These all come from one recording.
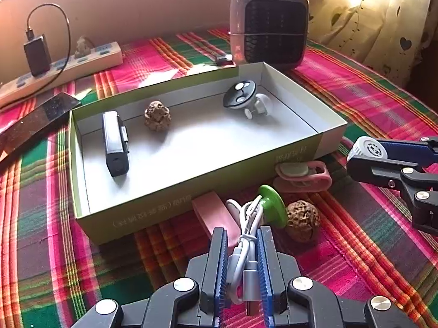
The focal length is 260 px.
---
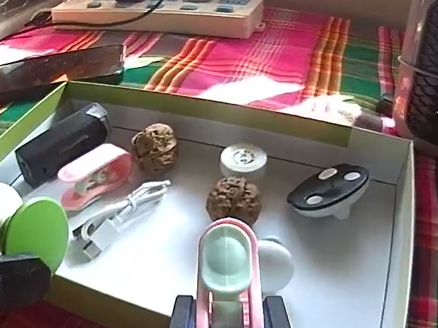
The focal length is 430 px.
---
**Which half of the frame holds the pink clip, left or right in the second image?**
left

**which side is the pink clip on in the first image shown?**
right

